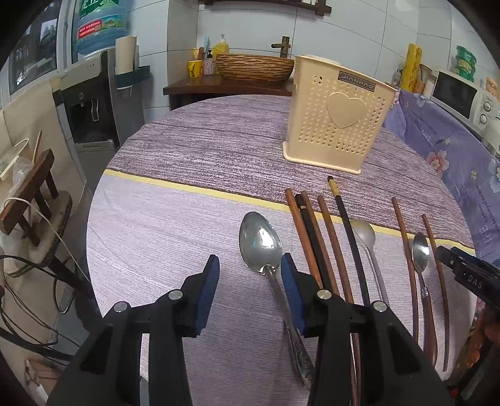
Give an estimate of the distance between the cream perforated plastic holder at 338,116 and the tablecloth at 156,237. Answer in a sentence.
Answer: Measured in 3D, the distance from the cream perforated plastic holder at 338,116 to the tablecloth at 156,237 is 25.6 cm.
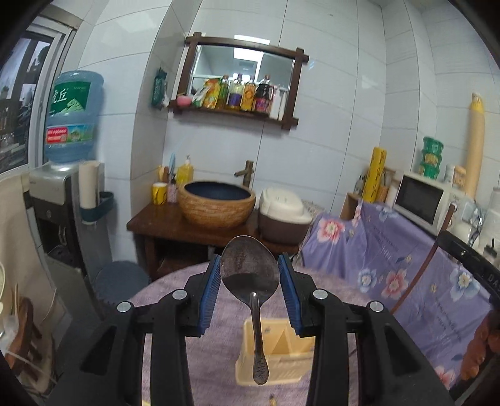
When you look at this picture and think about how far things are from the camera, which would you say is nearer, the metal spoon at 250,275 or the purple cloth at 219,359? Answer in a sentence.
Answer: Of the metal spoon at 250,275 and the purple cloth at 219,359, the camera is closer to the metal spoon.
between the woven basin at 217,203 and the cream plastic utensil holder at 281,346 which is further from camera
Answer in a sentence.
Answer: Between the woven basin at 217,203 and the cream plastic utensil holder at 281,346, the more distant from the lens is the woven basin.
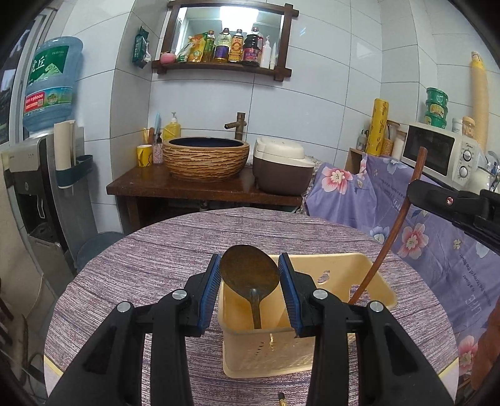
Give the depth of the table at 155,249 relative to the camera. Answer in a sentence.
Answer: From the lens, the table at 155,249 is about 35.0 cm away.
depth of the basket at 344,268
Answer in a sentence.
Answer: As far as I can tell, the basket at 344,268 is 17.1 cm from the camera.
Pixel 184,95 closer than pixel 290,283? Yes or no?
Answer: No.
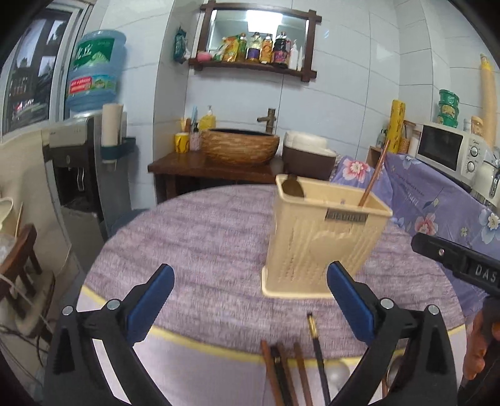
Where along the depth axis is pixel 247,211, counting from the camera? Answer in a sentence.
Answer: Pixel 247,211 has a depth from the camera of 46.4 cm.
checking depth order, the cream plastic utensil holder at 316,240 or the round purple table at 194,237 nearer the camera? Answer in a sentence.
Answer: Of the round purple table at 194,237 and the cream plastic utensil holder at 316,240, the one nearer the lens is the cream plastic utensil holder.
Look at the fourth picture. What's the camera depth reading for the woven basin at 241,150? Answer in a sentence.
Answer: As far as I can tell, the woven basin at 241,150 is 75.8 cm from the camera.
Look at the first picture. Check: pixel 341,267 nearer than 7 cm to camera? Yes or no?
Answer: No.
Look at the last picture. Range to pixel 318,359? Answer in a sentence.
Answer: Pixel 318,359 appears at a camera distance of 16.2 cm.
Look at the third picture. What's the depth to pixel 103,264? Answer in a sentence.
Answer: The camera is separated from pixel 103,264 by 27.7 cm.
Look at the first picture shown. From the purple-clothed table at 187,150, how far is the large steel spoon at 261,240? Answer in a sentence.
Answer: The Euclidean distance from the purple-clothed table at 187,150 to the large steel spoon at 261,240 measures 18.9 cm.
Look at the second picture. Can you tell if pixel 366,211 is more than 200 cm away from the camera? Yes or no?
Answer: No.
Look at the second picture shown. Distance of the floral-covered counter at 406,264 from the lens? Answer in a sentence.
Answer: As far as I can tell, the floral-covered counter at 406,264 is 63.3 cm from the camera.
